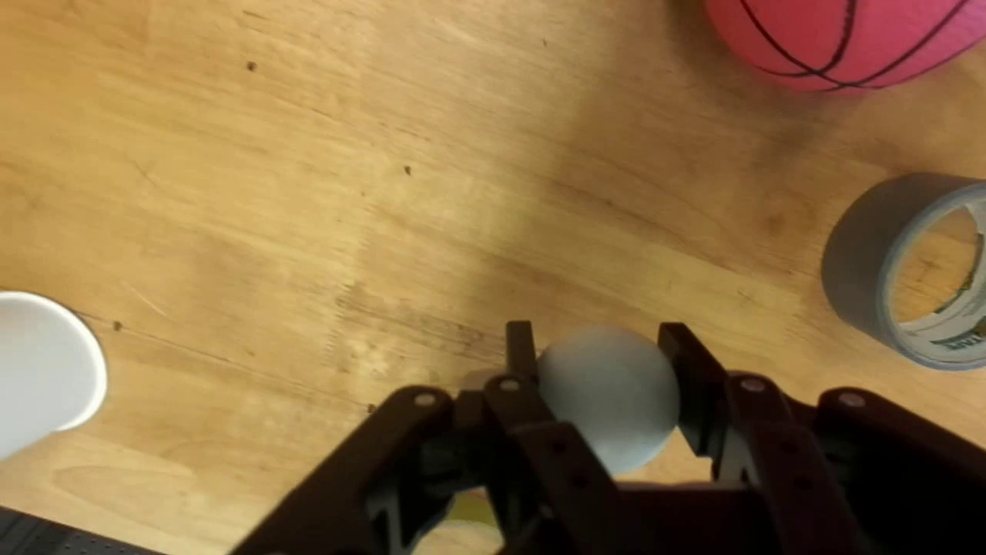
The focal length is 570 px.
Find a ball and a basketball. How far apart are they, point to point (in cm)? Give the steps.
Ball: pixel (607, 386), depth ≈ 14.1 cm
Basketball: pixel (826, 45), depth ≈ 21.3 cm
Gap in the image plane ≈ 15.1 cm
Depth gap = 21.3 - 14.1 = 7.2 cm
Straight-line distance = sqrt(gap in the image plane^2 + depth gap^2) = sqrt(15.1^2 + 7.2^2) = 16.7 cm
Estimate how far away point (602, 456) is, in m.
0.141
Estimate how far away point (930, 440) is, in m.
0.106
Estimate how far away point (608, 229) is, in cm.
30.9
